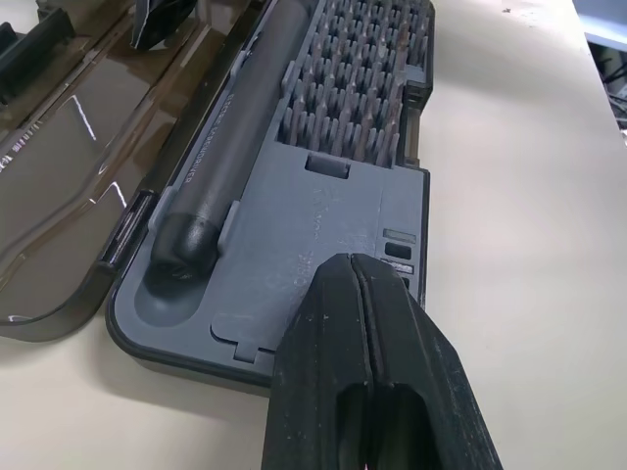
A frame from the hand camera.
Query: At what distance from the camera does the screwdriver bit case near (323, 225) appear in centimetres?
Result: roughly 10.9 centimetres
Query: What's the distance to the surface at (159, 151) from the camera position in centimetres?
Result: roughly 12.6 centimetres
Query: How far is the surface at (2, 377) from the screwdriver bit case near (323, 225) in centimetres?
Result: roughly 8.5 centimetres
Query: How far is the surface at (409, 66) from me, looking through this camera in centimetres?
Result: roughly 16.0 centimetres
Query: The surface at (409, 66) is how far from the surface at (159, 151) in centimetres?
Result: roughly 10.5 centimetres
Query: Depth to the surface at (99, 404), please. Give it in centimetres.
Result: roughly 8.7 centimetres
